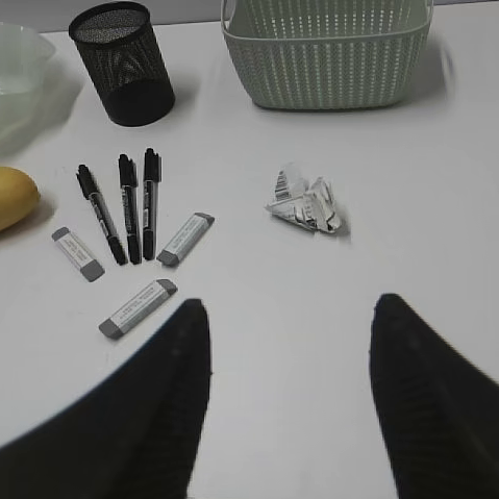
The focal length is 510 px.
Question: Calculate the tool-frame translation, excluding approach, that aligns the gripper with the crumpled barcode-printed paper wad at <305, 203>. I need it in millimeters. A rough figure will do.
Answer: The gripper should go 18 mm to the right and 90 mm down.

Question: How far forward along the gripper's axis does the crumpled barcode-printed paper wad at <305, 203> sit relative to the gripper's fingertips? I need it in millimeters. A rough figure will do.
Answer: Around 316 mm forward.

